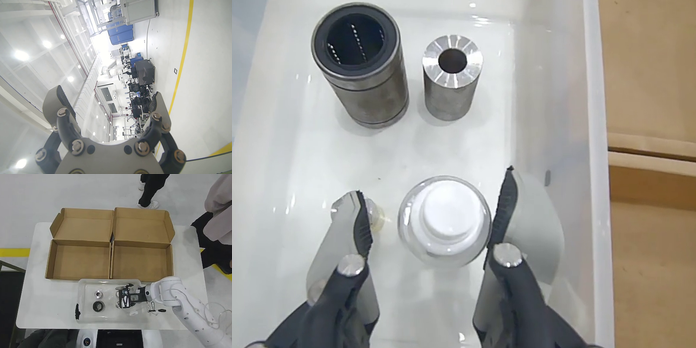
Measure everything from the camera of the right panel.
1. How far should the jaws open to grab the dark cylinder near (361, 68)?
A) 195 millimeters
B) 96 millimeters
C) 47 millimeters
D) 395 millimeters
C) 47 millimeters
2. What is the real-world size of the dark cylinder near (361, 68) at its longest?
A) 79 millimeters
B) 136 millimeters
A) 79 millimeters
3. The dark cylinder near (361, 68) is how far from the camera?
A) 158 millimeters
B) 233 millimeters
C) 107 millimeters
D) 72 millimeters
A) 158 millimeters
